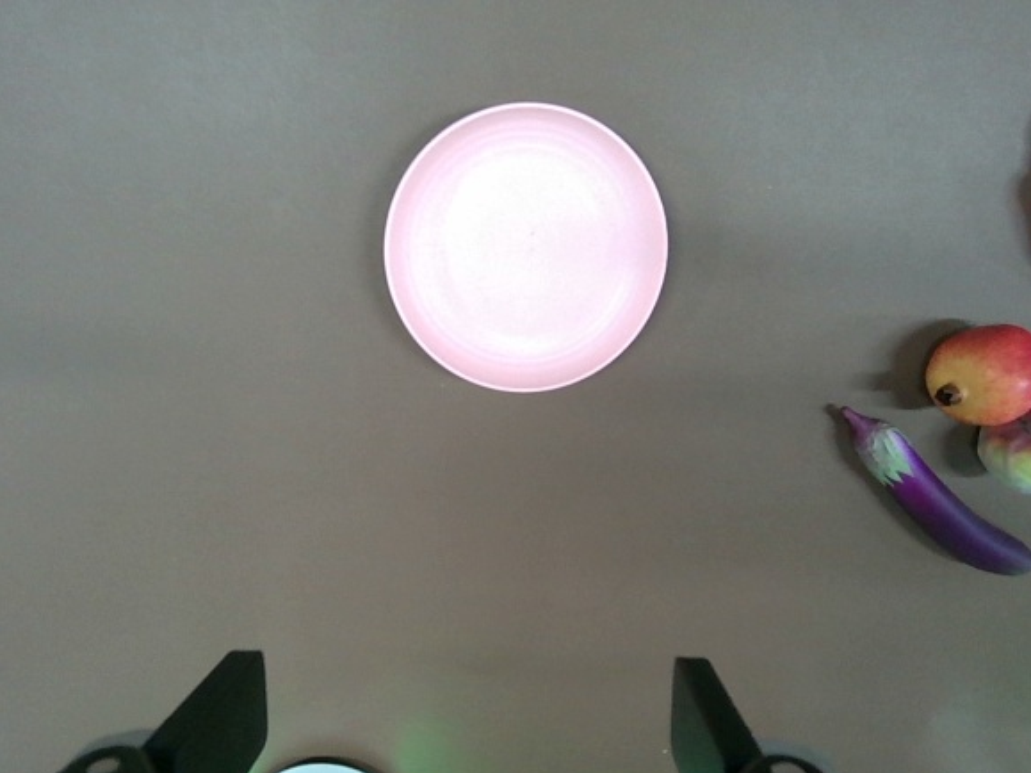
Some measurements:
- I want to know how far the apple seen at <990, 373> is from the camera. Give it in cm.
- 49.4cm
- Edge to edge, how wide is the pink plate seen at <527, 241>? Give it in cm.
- 19.8cm
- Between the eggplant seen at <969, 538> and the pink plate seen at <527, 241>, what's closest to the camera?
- the pink plate
